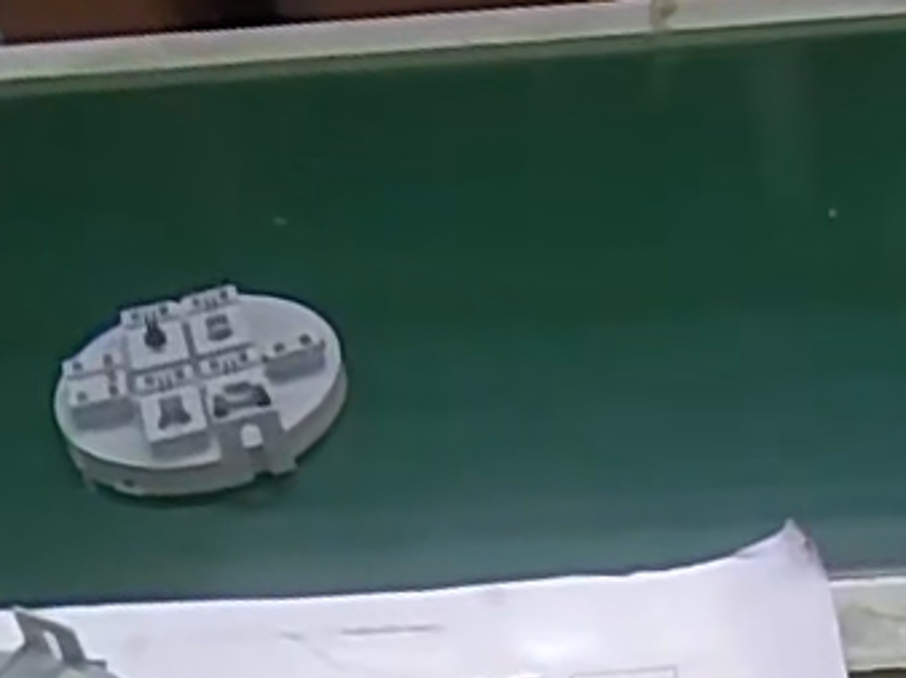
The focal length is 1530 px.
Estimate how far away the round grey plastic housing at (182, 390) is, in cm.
56.5
